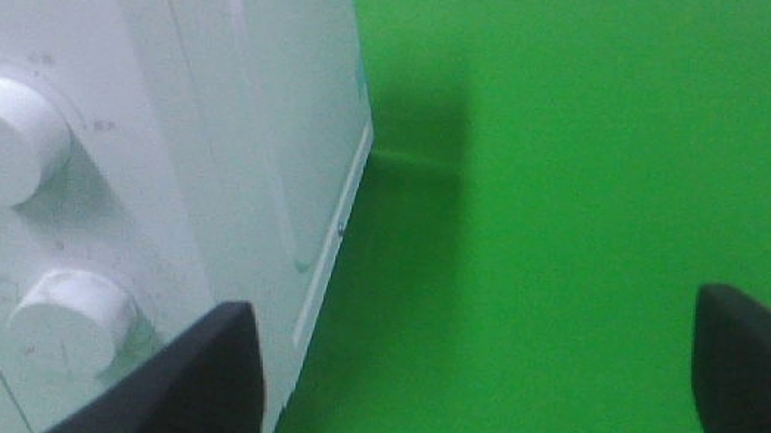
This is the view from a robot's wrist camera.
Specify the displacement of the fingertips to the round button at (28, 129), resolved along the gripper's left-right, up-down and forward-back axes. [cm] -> 12.4 centimetres to the left; 0.1 centimetres up; 10.5 centimetres forward
